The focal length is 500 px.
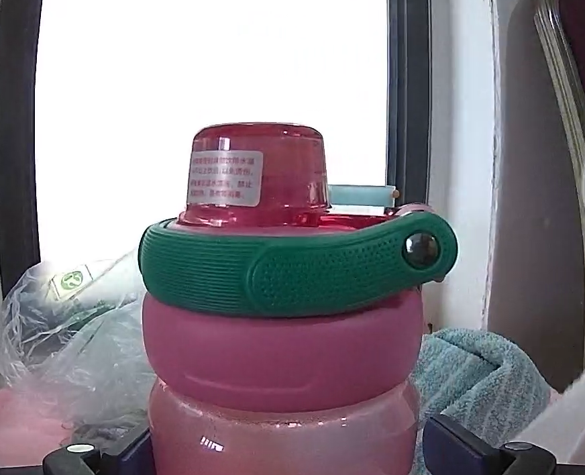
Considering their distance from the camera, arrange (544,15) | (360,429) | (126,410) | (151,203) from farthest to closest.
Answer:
(151,203) > (544,15) > (126,410) > (360,429)

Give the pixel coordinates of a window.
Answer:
(215, 33)

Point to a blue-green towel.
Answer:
(470, 376)

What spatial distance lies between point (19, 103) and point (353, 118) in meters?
0.372

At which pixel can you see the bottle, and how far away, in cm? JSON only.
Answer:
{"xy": [282, 369], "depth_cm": 8.5}

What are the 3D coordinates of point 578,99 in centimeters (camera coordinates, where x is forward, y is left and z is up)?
(40.8, -26.9, 14.0)

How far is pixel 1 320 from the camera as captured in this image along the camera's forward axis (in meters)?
0.297

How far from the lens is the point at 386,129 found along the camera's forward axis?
1.960 ft

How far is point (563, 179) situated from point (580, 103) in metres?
0.094

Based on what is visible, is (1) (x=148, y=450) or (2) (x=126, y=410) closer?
(1) (x=148, y=450)

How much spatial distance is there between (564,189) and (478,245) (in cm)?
11.4

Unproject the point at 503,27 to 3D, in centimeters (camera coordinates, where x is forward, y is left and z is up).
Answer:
(44.0, -20.8, 21.7)

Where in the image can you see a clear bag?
[74,329]

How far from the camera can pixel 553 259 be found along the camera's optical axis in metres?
0.489

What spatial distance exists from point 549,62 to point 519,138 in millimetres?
87

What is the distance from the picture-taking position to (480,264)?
0.510 meters

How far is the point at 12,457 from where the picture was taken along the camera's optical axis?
256 mm

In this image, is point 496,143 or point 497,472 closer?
point 497,472

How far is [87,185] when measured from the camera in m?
0.489

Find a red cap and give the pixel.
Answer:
(259, 181)

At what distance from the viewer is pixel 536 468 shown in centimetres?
8.2

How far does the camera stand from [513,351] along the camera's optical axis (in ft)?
0.756

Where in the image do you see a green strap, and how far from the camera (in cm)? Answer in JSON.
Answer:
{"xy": [296, 268], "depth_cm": 8.0}
